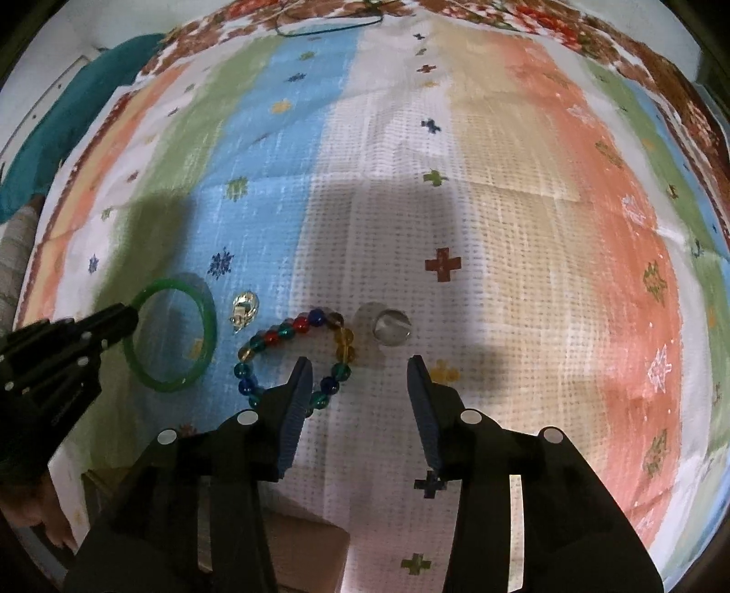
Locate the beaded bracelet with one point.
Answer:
(292, 330)

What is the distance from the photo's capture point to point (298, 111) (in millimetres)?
211

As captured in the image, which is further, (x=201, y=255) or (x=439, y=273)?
(x=201, y=255)

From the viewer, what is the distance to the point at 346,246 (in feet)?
0.53

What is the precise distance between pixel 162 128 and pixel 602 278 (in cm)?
48.5

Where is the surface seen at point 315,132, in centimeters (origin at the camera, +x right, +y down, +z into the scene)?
(-3.8, -13.0, 19.2)

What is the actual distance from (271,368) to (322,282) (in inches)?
2.20

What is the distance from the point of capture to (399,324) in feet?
0.47

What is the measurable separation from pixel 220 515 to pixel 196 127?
342 mm

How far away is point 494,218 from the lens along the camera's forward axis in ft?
0.51

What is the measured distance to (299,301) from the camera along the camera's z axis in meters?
0.15

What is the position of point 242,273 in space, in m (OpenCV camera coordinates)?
(-0.077, -0.016, 0.165)

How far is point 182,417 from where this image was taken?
140mm

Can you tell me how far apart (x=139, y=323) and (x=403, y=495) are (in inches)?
8.42

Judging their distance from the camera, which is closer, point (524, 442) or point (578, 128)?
point (524, 442)

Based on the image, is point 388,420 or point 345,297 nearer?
point 388,420

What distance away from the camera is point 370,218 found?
16.3 centimetres

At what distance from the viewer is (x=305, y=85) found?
0.744 ft
